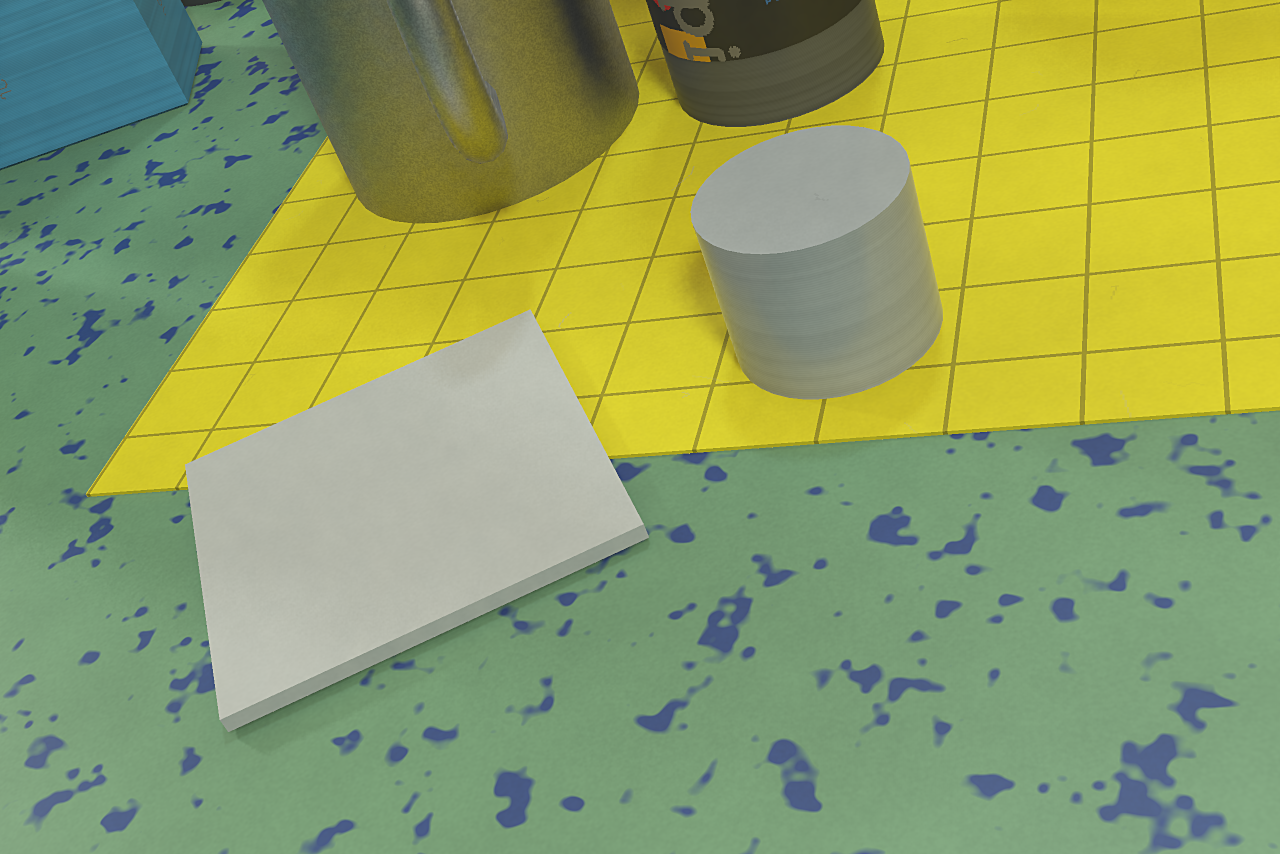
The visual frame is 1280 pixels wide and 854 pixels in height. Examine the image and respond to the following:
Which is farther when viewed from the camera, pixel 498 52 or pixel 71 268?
pixel 71 268

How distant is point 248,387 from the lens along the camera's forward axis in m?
0.299

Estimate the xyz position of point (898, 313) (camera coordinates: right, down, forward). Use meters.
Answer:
(0.039, -0.017, 0.239)

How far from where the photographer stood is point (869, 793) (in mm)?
188

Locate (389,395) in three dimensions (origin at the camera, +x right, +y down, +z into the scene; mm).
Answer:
(-44, -6, 277)

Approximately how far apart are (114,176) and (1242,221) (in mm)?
271

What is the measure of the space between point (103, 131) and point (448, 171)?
14.7cm

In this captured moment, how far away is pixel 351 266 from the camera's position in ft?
1.059

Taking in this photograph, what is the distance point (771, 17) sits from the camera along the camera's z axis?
301mm

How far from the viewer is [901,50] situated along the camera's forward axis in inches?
12.69

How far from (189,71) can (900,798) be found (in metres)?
0.316

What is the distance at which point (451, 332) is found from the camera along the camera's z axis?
292mm

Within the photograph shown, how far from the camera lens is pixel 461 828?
0.203 meters

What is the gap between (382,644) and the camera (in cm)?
22.9

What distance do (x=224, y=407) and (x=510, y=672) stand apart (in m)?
0.103

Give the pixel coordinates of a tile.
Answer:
[397,516]

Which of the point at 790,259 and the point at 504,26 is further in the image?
the point at 504,26

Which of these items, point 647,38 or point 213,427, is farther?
point 647,38
